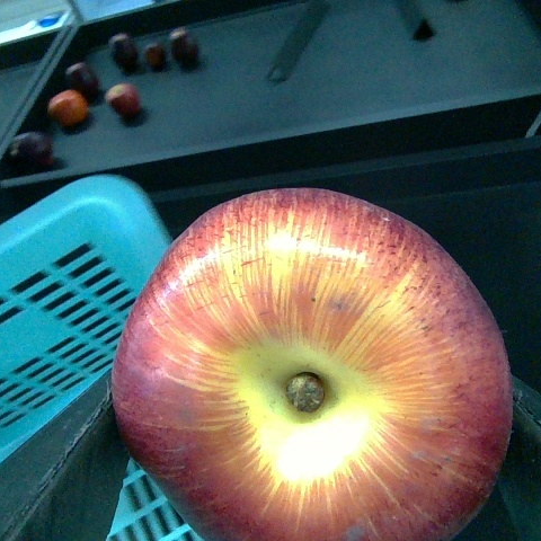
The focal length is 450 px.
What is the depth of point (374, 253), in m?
0.071
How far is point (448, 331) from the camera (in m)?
0.069
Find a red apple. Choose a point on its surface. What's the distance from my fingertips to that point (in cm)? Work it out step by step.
Where the fingertips would meet: pixel (304, 376), depth ≈ 10.0 cm
Red apple: pixel (309, 373), depth ≈ 7.6 cm
Forward = object depth − fingertip depth = 7.6 − 10.0 = -2.4 cm
Right of the fingertips ≈ -0.1 cm
Down from the fingertips ≈ -0.6 cm
Straight-line distance = √(forward² + right² + down²) = √((-2.4)² + (-0.1)² + (-0.6)²) = 2.5 cm
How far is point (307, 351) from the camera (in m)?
0.072
